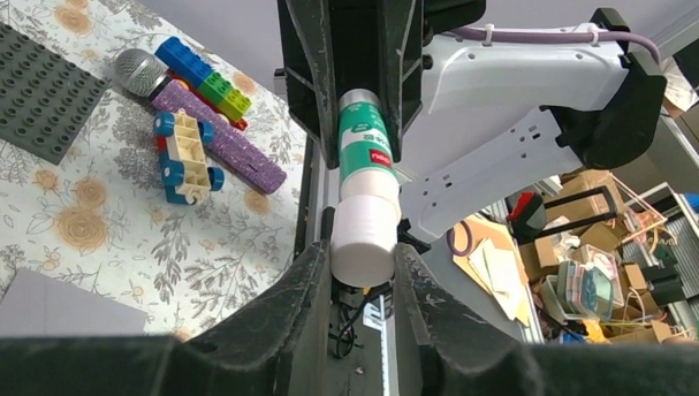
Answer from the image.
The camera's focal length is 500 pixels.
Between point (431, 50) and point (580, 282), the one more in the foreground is point (431, 50).
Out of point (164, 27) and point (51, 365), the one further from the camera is point (164, 27).
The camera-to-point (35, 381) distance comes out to 0.03 m.
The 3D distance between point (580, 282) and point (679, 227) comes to 1.67 m.
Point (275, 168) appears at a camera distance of 0.65 m.
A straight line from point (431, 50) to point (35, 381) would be 0.37 m long.
